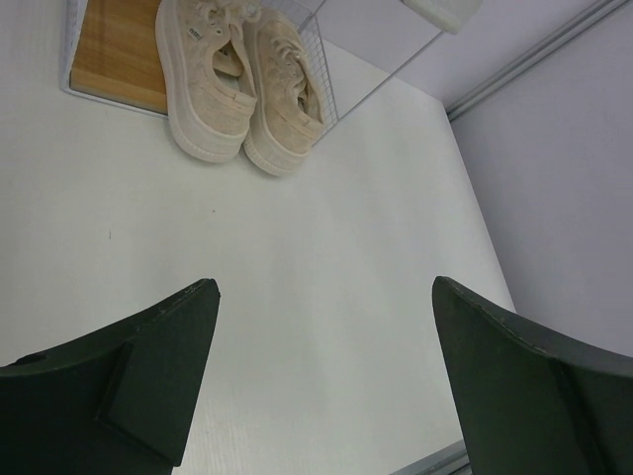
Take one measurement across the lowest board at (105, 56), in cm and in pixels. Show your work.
Real size: about 8.6 cm
Edges: (74, 56), (158, 56)
Apparent size = 158 - 74 = 84 px
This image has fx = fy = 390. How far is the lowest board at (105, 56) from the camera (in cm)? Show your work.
Distance from the camera = focal length * real size / apparent size = 390 * 8.6 / 84 = 39.9 cm
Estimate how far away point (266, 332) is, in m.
0.412
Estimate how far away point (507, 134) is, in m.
0.890
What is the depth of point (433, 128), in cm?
86.9
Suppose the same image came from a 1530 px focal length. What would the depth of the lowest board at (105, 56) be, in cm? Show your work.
Distance from the camera = focal length * real size / apparent size = 1530 * 8.6 / 84 = 156.6 cm
